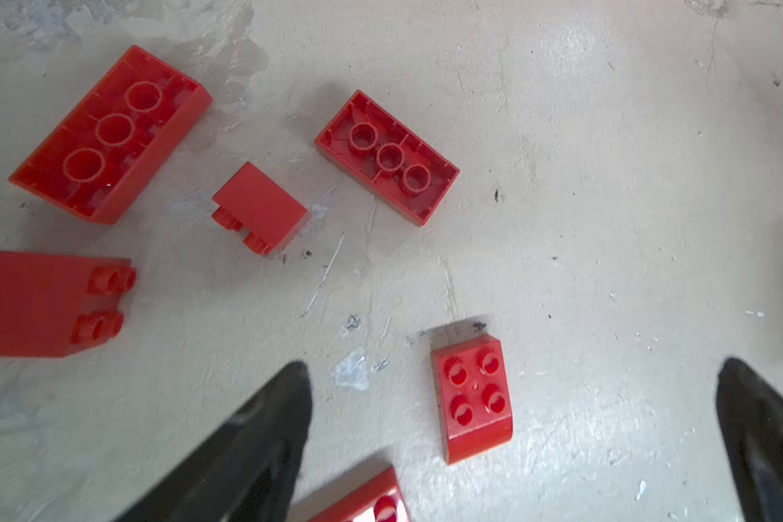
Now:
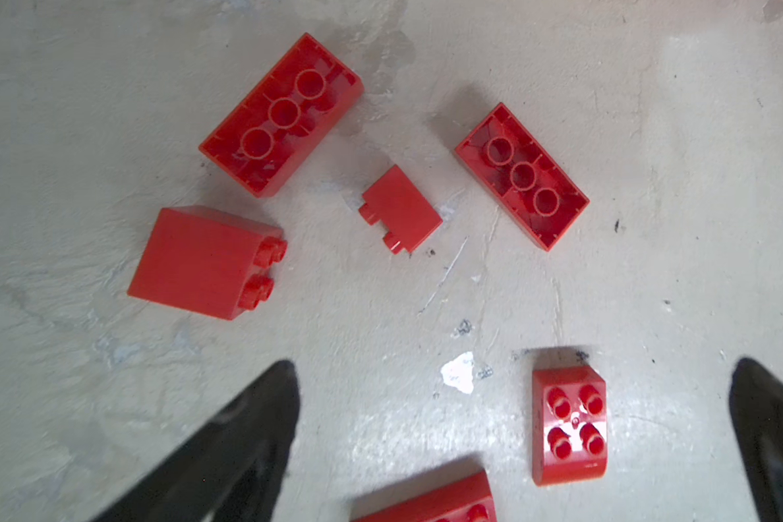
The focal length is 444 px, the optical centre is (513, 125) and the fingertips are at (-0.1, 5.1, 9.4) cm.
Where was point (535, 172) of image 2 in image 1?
[402, 151]
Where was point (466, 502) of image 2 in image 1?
[372, 499]
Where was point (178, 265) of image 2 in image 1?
out of view
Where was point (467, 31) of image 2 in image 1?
[321, 33]
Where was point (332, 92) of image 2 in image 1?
[173, 104]
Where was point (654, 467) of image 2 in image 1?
[565, 418]
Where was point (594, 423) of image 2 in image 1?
[493, 382]
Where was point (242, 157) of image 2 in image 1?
[67, 183]
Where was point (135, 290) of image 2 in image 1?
out of view
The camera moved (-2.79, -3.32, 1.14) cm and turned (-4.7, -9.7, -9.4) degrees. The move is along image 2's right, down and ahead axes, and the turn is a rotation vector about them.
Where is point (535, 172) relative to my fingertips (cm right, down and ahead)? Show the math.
In image 1: (402, 151)
Lens distortion: small
Corrected for the turn = (402, 151) rotated by (4.7, 9.7, 9.4) degrees = (479, 102)
Shift in y = 102 - 172 = -70 px
Pixels from centre = 102 - 125 = -23 px
Depth = (focal length * move down - pixels from centre * move ahead) / shift = (444 * (-3.32) - (-23) * 1.14) / (-70) = (-1474.08 - (-26.22)) / (-70) = -1447.86 / (-70) = 20.7 cm
Right of the camera ~ 1.0 cm
Down from the camera ~ 2.0 cm
Offset = (right, down, depth) - fingertips = (1.0, 2.0, 20.7) - (-0.1, 5.1, 9.4) = (1.1, -3.1, 11.3) cm
Between the fingers? no
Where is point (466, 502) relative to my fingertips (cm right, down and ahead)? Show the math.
In image 1: (372, 499)
Lens distortion: small
Corrected for the turn = (372, 499) rotated by (4.7, 9.7, 9.4) degrees = (407, 407)
Shift in y = 407 - 502 = -95 px
Pixels from centre = 407 - 125 = 282 px
Depth = (focal length * move down - pixels from centre * move ahead) / shift = (444 * (-3.32) - 282 * 1.14) / (-95) = (-1474.08 - 321.48) / (-95) = -1795.56 / (-95) = 18.9 cm
Right of the camera ~ -2.0 cm
Down from the camera ~ 15.1 cm
Offset = (right, down, depth) - fingertips = (-2.0, 15.1, 18.9) - (-0.1, 5.1, 9.4) = (-1.9, 10.0, 9.5) cm
Between the fingers? no
